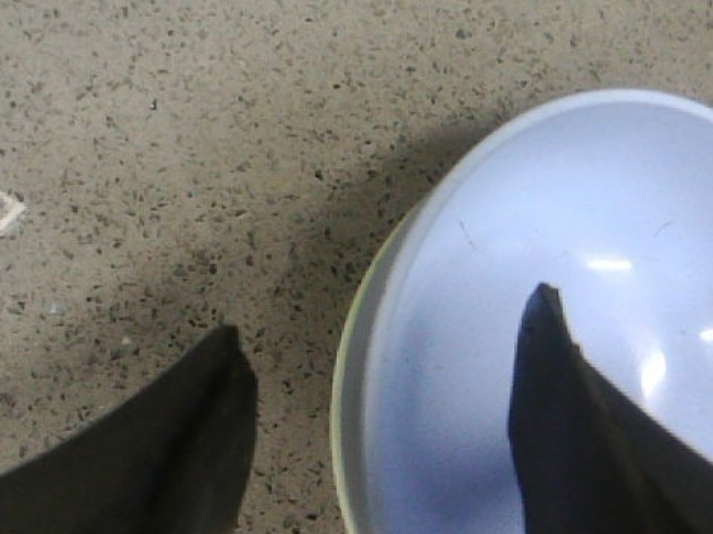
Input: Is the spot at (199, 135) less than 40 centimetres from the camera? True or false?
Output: true
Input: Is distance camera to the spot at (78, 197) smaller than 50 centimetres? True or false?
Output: true
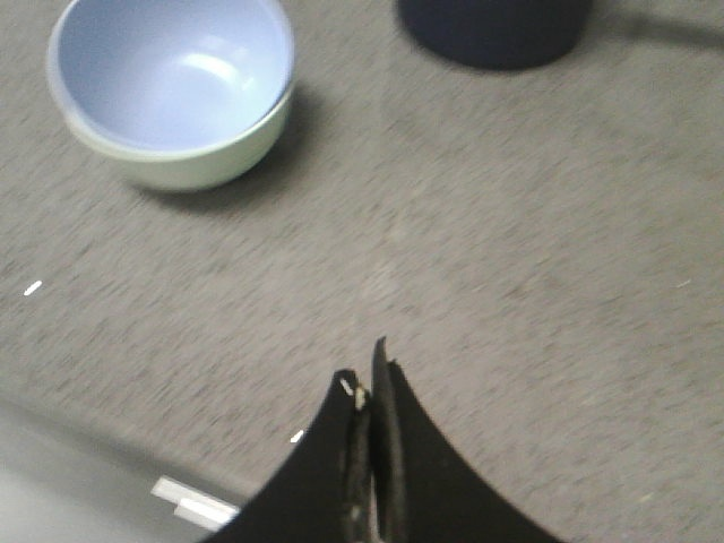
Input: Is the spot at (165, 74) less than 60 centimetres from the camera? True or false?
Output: true
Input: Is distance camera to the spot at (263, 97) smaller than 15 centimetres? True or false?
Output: false
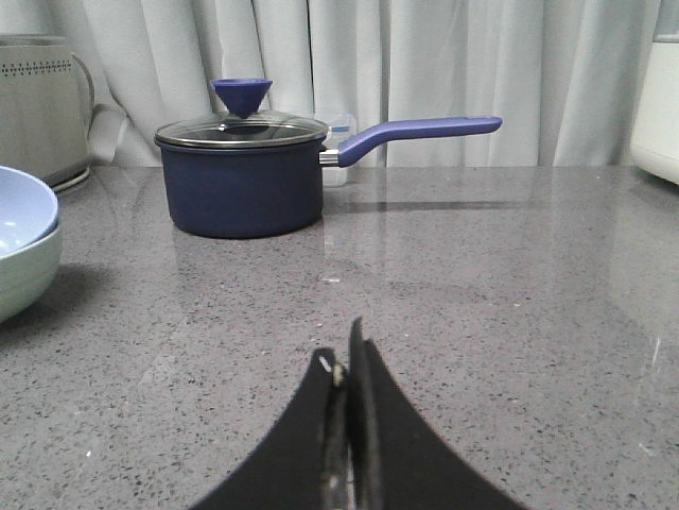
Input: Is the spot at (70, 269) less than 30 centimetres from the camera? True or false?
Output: false
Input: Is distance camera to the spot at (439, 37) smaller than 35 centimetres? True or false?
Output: false
